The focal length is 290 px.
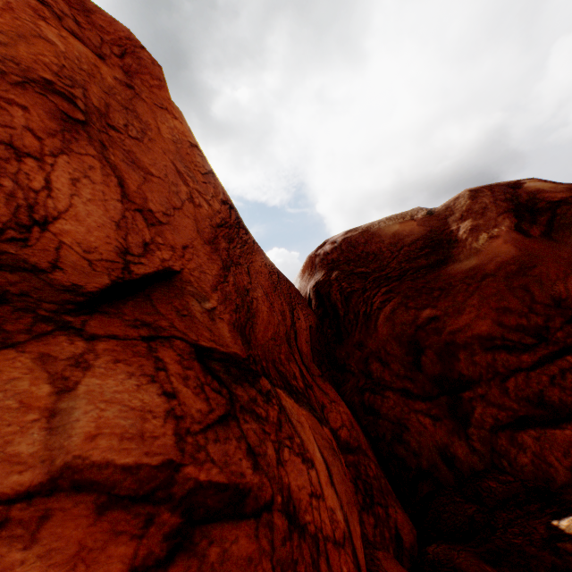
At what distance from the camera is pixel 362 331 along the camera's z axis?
1107cm

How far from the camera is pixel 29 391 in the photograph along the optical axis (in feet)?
8.14

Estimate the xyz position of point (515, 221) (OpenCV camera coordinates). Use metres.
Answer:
(7.73, -2.18, 9.64)

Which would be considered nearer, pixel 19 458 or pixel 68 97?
pixel 19 458

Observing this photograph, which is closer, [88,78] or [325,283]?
[88,78]

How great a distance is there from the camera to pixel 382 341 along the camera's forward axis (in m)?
10.3

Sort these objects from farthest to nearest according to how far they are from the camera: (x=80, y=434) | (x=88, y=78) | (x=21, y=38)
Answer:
(x=88, y=78)
(x=21, y=38)
(x=80, y=434)

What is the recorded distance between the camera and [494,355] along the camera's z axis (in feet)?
26.6

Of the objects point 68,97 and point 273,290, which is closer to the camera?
point 68,97

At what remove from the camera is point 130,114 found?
7031mm

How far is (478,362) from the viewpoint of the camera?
8.25 meters

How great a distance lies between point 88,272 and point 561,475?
1108cm

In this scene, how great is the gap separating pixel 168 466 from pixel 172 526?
0.45 meters

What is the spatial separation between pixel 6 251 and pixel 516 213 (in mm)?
13234

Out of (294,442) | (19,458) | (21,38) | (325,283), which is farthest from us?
(325,283)

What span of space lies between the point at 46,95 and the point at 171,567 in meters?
6.90

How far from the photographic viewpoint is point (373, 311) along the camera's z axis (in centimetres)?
1093

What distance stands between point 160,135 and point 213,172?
180cm

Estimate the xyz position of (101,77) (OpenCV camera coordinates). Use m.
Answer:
(-4.26, -4.81, 6.60)

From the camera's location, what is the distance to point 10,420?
2234 millimetres

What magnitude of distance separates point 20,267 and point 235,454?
3.54m

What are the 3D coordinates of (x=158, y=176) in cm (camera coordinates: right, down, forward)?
(-302, -259, 677)

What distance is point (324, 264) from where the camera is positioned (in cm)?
1387
